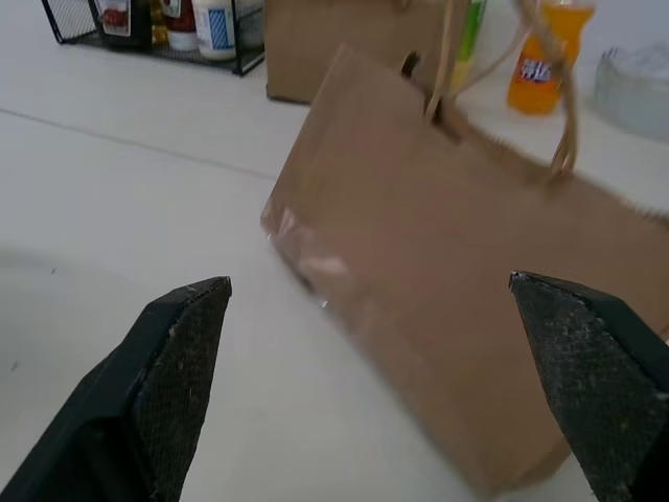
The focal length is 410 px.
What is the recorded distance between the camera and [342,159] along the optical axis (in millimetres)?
249

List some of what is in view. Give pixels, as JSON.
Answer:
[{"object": "bag", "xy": [450, 240]}]

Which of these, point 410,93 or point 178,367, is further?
point 410,93

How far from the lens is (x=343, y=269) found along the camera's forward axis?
244 mm

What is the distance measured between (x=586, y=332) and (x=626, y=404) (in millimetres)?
14

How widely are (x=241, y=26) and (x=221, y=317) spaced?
1.874 ft

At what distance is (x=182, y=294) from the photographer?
0.085 metres

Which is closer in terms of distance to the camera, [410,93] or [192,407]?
[192,407]

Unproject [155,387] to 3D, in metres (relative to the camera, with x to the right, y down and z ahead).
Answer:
(-0.027, 0.021, 0.063)

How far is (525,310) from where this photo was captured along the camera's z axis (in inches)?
3.87

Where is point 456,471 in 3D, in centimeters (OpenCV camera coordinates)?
(5.9, 10.3, 19.1)

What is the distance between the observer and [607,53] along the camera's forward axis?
53.3 centimetres

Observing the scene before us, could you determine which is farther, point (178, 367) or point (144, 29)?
point (144, 29)

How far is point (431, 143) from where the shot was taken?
21.0 cm

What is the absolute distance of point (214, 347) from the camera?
9.4 cm

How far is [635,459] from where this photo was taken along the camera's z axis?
6.2cm

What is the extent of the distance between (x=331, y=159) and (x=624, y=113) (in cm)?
43.1

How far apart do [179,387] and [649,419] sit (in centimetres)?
7.4
